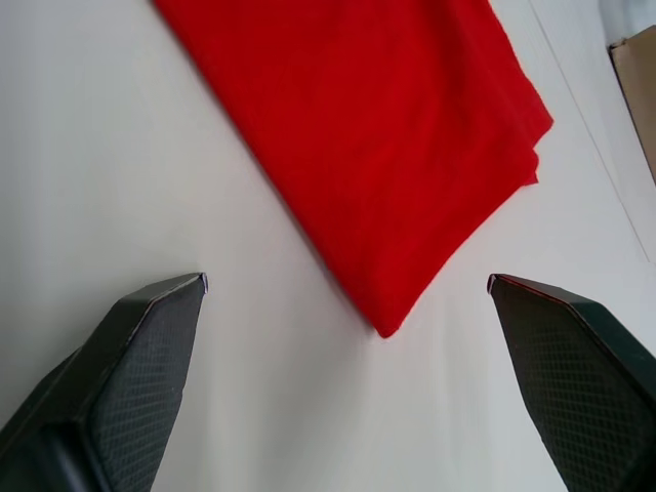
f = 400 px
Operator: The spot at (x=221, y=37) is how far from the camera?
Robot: Roughly 11.3 cm
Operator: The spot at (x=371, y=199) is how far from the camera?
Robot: Roughly 13.4 cm
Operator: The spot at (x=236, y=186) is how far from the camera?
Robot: Roughly 11.0 cm
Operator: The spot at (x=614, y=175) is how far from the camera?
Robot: Roughly 31.1 cm
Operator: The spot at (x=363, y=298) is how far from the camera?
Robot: Roughly 12.8 cm
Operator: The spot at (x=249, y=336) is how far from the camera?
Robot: Roughly 10.4 cm
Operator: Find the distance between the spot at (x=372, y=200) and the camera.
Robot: Roughly 13.4 cm
